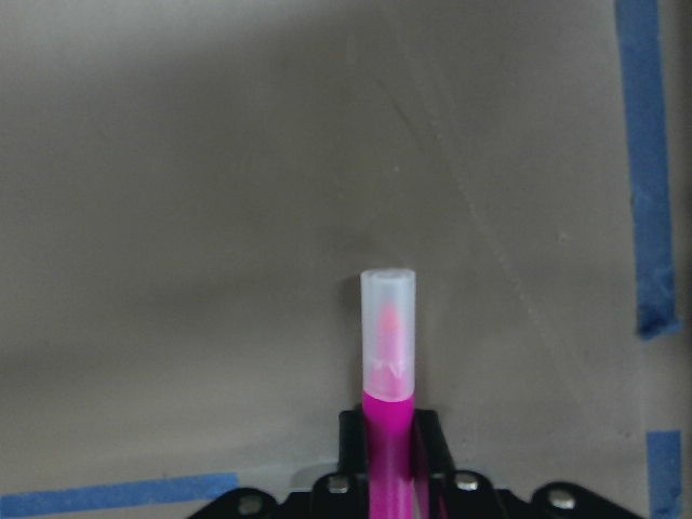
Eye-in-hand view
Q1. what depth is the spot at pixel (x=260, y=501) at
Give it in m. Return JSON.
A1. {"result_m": 0.106}

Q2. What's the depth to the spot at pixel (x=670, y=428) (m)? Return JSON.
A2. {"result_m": 0.150}

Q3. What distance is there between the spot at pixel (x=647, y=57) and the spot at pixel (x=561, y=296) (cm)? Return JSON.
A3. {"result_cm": 6.6}

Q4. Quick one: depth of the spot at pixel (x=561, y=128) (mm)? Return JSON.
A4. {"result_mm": 132}

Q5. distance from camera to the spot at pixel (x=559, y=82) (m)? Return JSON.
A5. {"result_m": 0.130}

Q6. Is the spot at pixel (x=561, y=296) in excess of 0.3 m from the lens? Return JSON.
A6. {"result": false}

